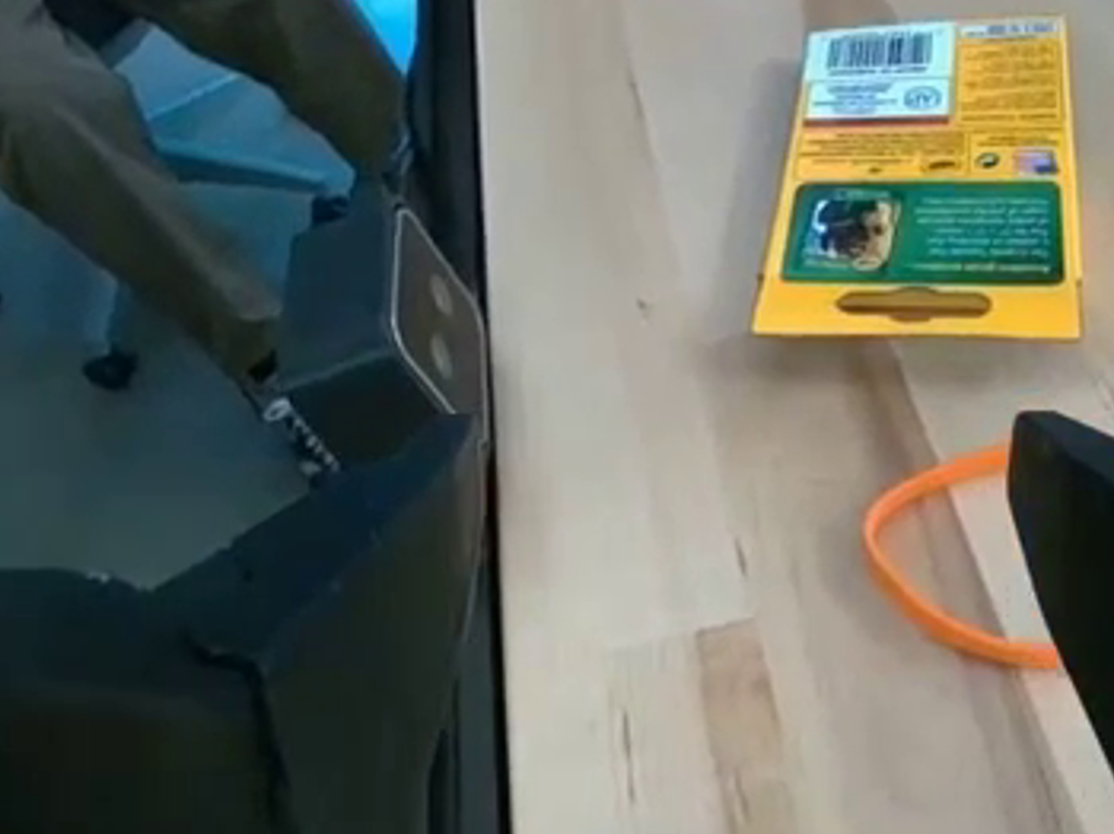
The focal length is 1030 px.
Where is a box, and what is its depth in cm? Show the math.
Location: (927, 195)
Edge pixels: (784, 178), (1077, 178)
Size in the image = 1077 - 784 = 293 px
True size: about 7.0 cm
Distance = focal length * true size / size in the image = 1030 * 7.0 / 293 = 24.6 cm
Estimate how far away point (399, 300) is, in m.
0.21
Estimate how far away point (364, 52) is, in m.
1.32
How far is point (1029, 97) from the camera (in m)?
0.26
